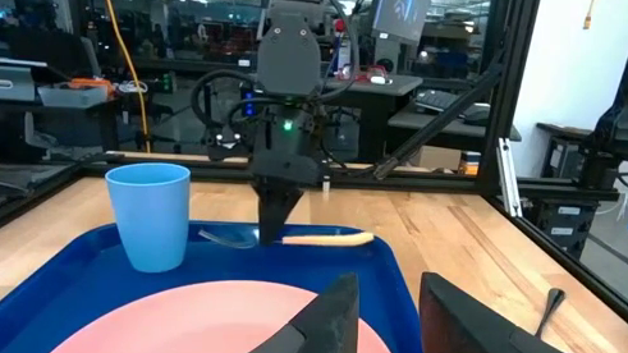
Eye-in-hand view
Suppose you drive the end effector forward by 500 mm. Would you still come up short of the thin handle located at (361, 238)? No
Does reaching the cup located at (147, 186) mean moving the hand left or right? Left
